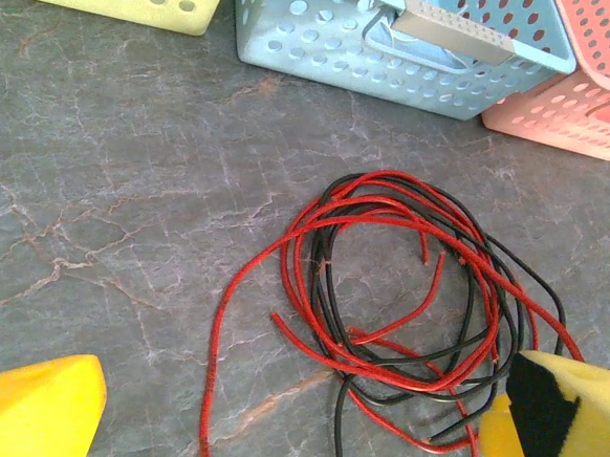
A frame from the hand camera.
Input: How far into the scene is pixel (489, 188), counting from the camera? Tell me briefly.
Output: Looks like 31.7 centimeters.
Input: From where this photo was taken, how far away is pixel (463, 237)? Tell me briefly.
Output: It's about 27.3 centimeters away.
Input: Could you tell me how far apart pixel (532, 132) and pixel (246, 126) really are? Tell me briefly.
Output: approx 25.1 centimeters
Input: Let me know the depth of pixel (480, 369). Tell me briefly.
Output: Estimated at 25.4 centimeters.
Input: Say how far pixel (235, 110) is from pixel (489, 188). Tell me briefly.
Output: Close to 20.4 centimeters.
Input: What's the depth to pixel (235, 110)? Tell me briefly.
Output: It's about 23.1 centimeters away.
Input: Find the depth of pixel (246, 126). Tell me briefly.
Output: It's 23.1 centimeters away.
